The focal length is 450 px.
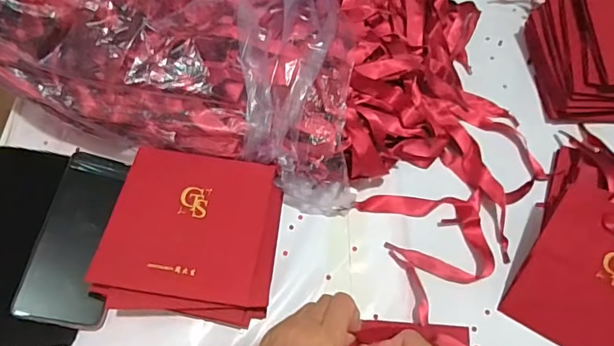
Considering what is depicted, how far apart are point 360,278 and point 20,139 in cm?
41.4

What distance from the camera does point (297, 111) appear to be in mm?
429

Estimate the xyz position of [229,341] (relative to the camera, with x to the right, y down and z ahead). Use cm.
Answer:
(-7.3, 15.9, 43.2)

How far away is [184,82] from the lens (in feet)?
1.356

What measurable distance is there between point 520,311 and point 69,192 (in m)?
0.454

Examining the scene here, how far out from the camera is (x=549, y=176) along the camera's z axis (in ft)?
1.652

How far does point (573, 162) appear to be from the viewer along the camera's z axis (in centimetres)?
48.8

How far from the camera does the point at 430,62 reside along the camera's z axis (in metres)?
0.525

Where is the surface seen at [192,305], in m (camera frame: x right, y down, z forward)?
(-0.100, 0.115, 0.398)

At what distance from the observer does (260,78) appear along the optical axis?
436 mm

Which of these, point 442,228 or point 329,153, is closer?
point 329,153

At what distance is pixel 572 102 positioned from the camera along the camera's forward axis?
1.641ft

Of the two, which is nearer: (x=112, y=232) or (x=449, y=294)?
(x=112, y=232)

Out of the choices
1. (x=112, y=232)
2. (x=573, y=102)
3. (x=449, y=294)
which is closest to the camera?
(x=112, y=232)

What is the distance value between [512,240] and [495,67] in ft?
0.752

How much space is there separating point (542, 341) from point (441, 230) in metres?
0.135

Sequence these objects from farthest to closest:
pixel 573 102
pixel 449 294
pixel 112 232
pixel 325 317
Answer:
pixel 573 102 → pixel 449 294 → pixel 112 232 → pixel 325 317

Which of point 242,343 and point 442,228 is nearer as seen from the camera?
point 242,343

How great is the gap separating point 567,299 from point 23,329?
0.501 m

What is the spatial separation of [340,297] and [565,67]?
370 millimetres

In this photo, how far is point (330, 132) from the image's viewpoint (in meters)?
0.431

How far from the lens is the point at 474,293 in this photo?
450 mm

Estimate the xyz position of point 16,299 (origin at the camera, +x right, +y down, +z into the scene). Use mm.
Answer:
(-261, 113, 407)
